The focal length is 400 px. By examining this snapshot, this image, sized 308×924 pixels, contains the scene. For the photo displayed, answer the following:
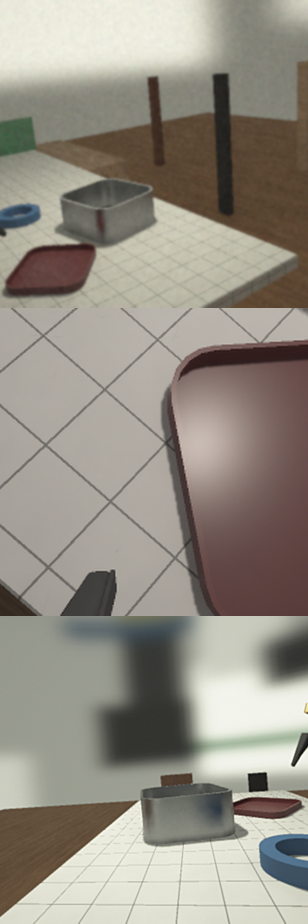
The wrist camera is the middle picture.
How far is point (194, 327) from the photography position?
0.263 m

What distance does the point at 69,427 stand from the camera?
23.3 centimetres

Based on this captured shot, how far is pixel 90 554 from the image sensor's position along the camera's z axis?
21.2 centimetres

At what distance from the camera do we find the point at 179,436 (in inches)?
8.72

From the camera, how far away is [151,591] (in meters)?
0.209

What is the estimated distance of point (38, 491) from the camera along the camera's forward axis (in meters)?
0.220

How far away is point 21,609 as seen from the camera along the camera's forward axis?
824 mm

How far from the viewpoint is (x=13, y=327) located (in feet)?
0.815

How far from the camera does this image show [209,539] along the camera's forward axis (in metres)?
0.218
